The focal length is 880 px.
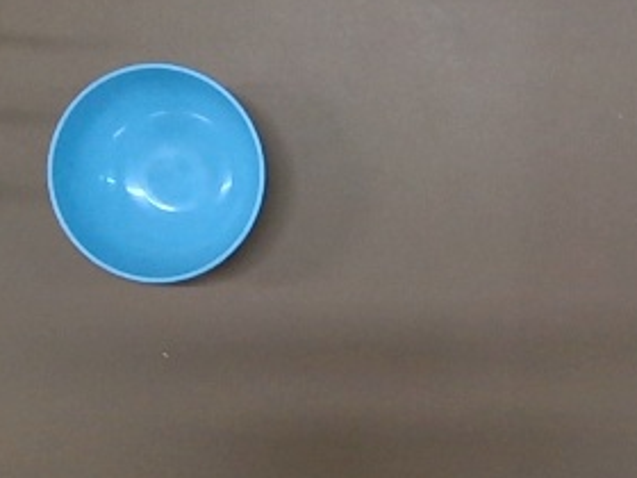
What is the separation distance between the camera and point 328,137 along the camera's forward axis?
1.907 feet

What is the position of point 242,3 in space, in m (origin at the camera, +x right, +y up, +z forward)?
(-0.049, 0.155, 0.579)

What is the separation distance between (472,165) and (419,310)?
0.10 m

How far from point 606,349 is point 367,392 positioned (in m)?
0.16

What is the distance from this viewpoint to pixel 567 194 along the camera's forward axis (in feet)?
1.86

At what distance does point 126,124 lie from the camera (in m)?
0.57

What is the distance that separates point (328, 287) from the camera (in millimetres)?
590

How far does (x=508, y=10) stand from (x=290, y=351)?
0.27 meters

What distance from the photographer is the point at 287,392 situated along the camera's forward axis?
1.963ft

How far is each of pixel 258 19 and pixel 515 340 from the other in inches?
10.68

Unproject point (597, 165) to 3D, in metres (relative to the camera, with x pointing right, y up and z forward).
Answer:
(0.183, 0.048, 0.565)

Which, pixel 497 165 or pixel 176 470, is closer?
pixel 497 165

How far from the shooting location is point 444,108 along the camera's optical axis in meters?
0.57

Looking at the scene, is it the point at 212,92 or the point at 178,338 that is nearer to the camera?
the point at 212,92

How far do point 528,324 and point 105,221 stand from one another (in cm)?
28.3

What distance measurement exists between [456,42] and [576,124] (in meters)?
0.10

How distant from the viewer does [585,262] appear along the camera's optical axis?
0.57 m

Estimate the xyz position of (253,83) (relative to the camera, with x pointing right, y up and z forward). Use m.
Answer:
(-0.042, 0.103, 0.583)

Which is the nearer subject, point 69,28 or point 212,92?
point 212,92

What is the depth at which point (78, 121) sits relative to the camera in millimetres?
560

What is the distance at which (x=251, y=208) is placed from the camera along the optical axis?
555mm
